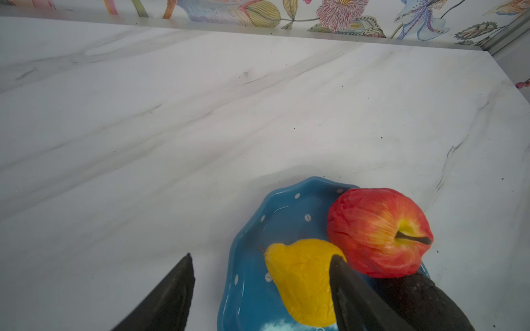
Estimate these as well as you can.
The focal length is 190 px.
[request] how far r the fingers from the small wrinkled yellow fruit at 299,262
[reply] 0.041 meters
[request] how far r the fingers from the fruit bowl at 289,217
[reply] 0.093 meters
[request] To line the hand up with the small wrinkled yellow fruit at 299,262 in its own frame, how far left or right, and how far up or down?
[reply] 0.025 meters right, 0.026 meters down
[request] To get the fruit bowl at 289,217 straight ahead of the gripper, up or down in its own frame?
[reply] down
